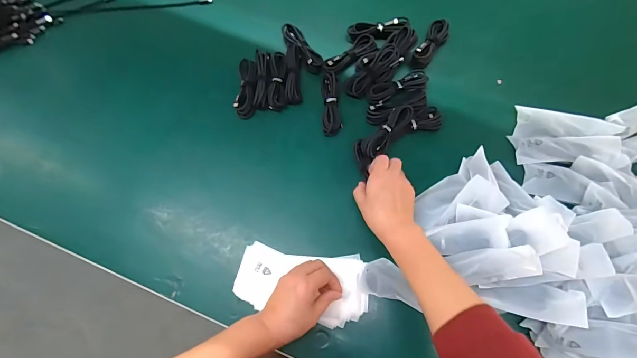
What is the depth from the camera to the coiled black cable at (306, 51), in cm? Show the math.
Opposite edges: (283, 25), (320, 71)
Physical size across the view ≈ 11.1 cm
Size in pixels = sqrt((320 - 283)^2 + (71 - 25)^2) = 59 px
Focal length ≈ 330 px
Distance from the camera = focal length * physical size / size in pixels = 330 * 11.1 / 59 = 62.1 cm
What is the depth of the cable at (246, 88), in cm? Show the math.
Opposite edges: (246, 58), (243, 119)
Physical size across the view ≈ 10.9 cm
Size in pixels = sqrt((246 - 243)^2 + (119 - 58)^2) = 61 px
Distance from the camera = focal length * physical size / size in pixels = 330 * 10.9 / 61 = 59.0 cm
